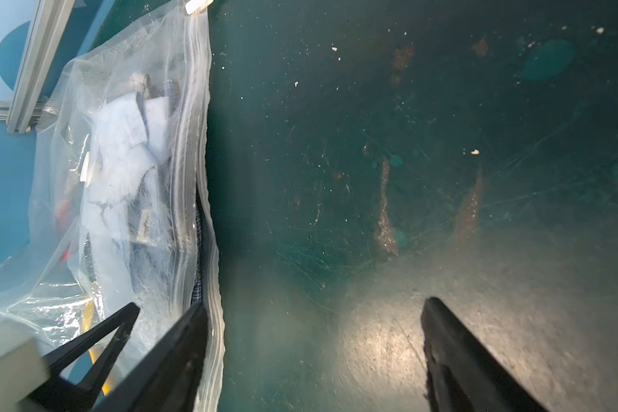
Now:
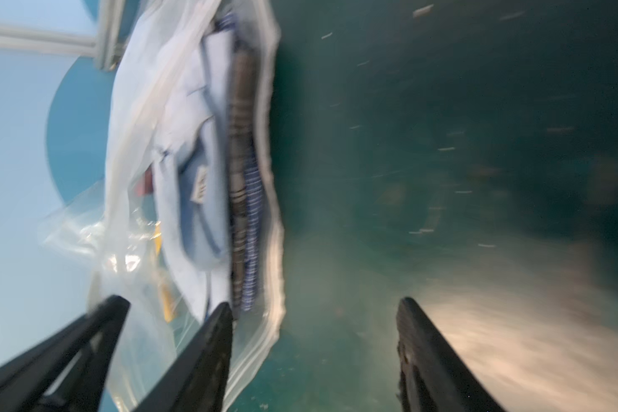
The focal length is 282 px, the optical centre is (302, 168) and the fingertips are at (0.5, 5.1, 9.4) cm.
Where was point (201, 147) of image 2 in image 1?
[144, 193]
